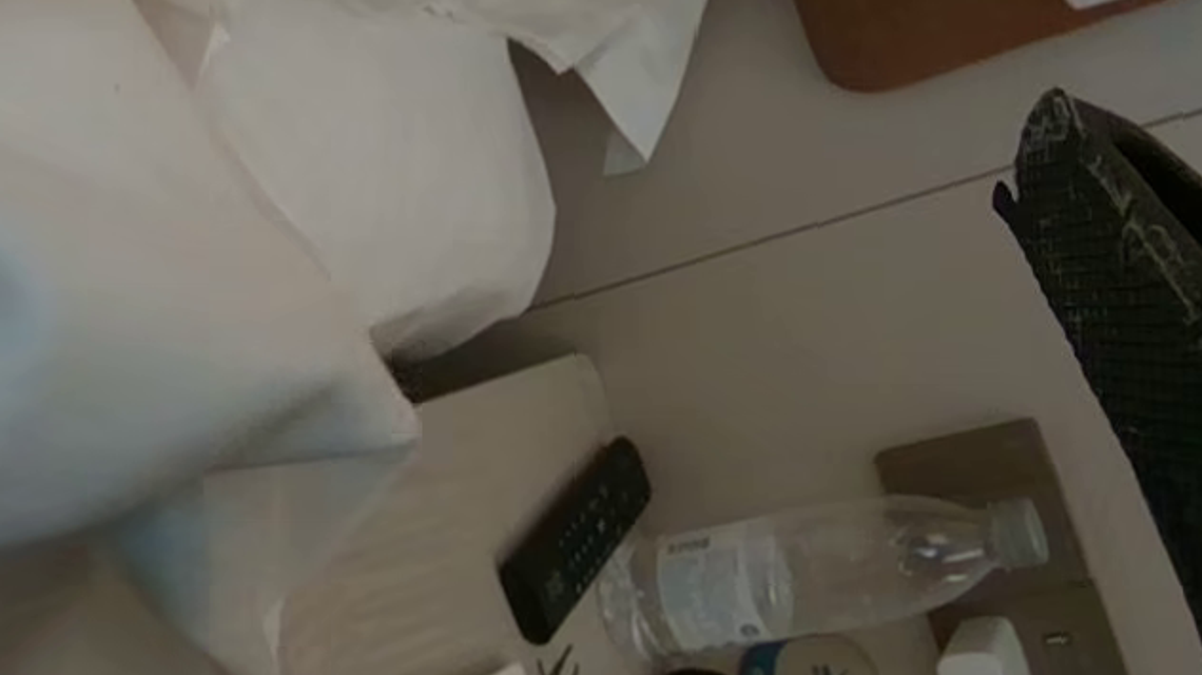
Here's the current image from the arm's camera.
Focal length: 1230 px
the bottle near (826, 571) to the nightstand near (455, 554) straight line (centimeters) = 20.3
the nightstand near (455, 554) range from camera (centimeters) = 60.9
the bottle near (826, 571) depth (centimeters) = 65.0
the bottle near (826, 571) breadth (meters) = 0.065
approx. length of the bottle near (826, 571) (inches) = 9.7
